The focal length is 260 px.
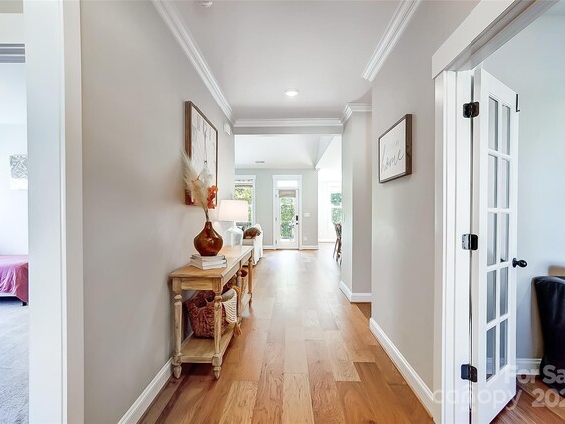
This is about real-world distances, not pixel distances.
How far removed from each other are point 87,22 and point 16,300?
13.7 feet

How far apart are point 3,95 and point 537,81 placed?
5.37m

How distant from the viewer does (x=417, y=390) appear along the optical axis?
158 centimetres

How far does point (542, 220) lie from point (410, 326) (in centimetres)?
125

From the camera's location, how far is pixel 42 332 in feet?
3.13

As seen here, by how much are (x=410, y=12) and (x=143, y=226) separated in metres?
2.18

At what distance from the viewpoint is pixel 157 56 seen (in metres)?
1.66

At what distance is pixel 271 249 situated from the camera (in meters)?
8.78

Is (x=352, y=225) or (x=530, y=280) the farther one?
(x=352, y=225)

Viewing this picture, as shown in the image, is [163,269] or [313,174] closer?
[163,269]

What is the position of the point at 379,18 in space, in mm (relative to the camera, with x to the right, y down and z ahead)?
(709, -1406, 1847)

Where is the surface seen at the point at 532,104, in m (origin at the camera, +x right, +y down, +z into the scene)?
(1.83, -0.79, 1.82)

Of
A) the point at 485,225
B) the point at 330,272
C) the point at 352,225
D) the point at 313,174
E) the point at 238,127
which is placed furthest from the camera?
the point at 313,174

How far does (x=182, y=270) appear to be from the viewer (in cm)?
189

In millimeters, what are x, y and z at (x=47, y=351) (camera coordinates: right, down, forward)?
(-850, 507, 955)

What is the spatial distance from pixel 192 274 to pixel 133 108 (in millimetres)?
1061

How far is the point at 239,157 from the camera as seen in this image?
762 centimetres

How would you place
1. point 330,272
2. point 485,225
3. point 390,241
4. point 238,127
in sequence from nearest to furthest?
point 485,225 → point 390,241 → point 238,127 → point 330,272

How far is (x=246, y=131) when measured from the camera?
4168 millimetres

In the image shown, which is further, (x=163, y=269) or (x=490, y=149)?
(x=163, y=269)

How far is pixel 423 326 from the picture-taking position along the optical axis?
1.54 metres

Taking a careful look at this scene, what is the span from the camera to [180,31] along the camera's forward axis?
6.33 feet

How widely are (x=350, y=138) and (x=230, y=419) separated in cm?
330
